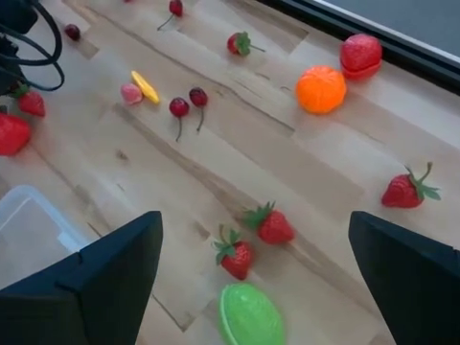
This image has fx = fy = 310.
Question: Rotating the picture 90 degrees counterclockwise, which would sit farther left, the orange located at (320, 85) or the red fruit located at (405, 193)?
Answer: the orange

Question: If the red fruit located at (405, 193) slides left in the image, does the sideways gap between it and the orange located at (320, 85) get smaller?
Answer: yes

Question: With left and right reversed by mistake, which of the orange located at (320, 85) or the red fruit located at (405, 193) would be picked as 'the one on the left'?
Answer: the red fruit

